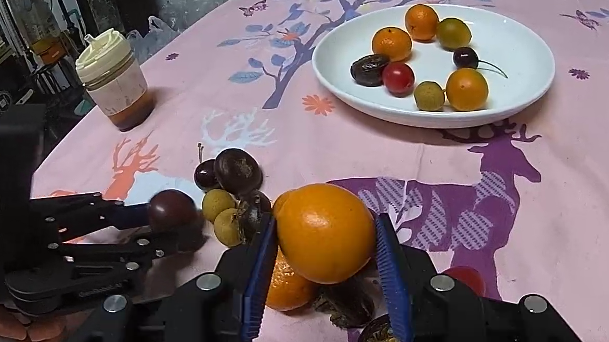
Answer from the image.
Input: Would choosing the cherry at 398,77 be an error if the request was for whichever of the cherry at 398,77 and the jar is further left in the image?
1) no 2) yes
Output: 2) yes
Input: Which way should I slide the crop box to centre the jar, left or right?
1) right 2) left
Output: 2) left
